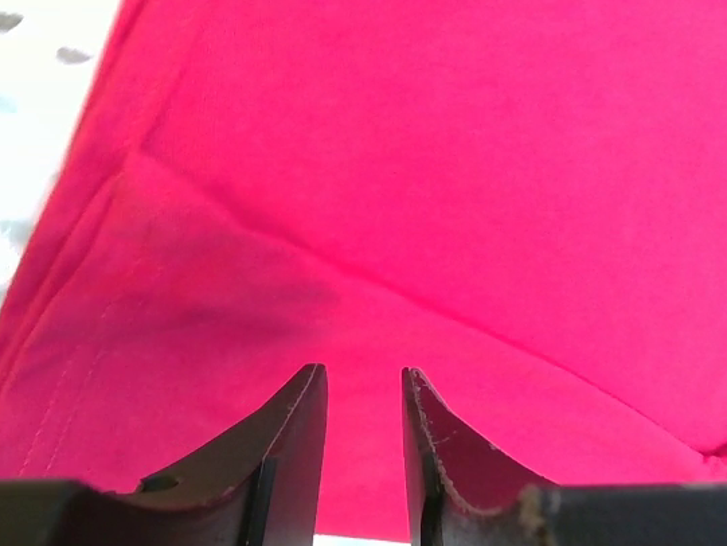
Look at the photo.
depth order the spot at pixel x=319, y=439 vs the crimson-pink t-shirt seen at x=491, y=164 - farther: the crimson-pink t-shirt seen at x=491, y=164
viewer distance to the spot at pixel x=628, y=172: 10in
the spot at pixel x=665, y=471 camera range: 13in
